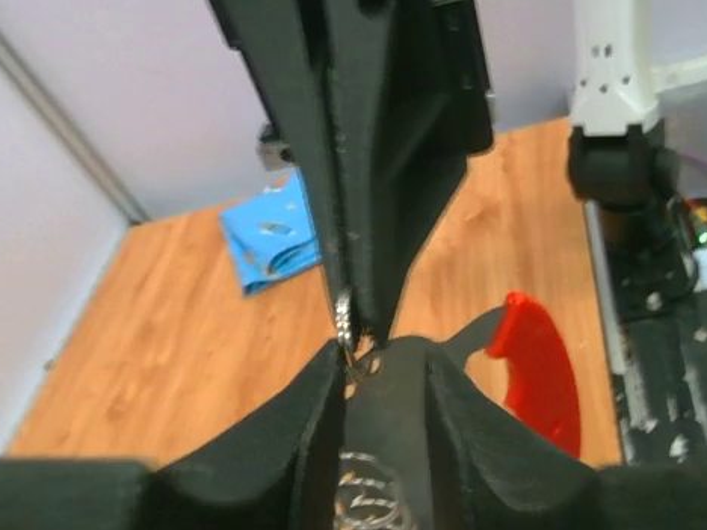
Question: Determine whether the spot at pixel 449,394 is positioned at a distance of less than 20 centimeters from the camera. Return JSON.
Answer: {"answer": true}

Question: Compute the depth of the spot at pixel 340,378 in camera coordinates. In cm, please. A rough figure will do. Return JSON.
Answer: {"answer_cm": 13}

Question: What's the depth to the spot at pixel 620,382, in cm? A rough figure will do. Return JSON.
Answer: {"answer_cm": 54}

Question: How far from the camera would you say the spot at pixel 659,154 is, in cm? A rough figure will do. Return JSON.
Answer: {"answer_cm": 53}

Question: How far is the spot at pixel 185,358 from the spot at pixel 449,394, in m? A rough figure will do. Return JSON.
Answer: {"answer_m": 0.72}

